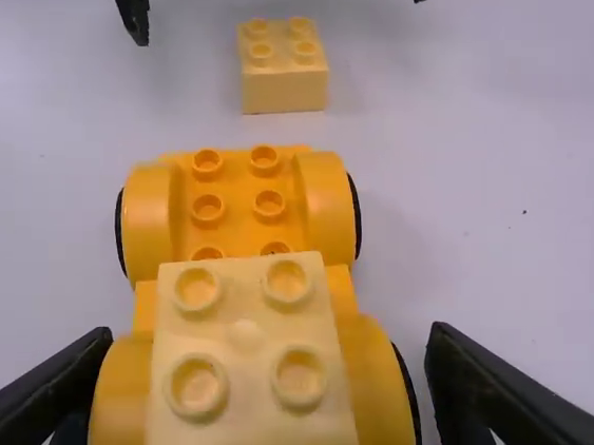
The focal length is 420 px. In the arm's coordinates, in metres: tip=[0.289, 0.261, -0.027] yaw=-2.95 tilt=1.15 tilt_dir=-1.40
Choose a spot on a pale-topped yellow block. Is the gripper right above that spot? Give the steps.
Pale-topped yellow block: at (250, 368)
Where the gripper would land: (272, 348)
Gap right in the image ≈ -0.004 m
Gap up in the image ≈ -0.014 m
Image right, in the arm's axes = (cos(yaw), sin(yaw)) = (cos(-2.95), sin(-2.95)) = (-0.982, -0.190)
Image up, in the arm's axes = (-sin(yaw), cos(yaw)) = (0.190, -0.982)
Move = gap right * image right + gap up * image up = -0.004 * (-0.982, -0.190) + (-0.014) * (0.190, -0.982) = (0.001, 0.015) m
Target = tip + move = (0.289, 0.261) + (0.001, 0.015) = (0.290, 0.276) m
Length of the move = sqrt(0.001^2 + 0.015^2) = 0.015 m
Lined up (within 0.02 m)? 0.015 < 0.02, so yes
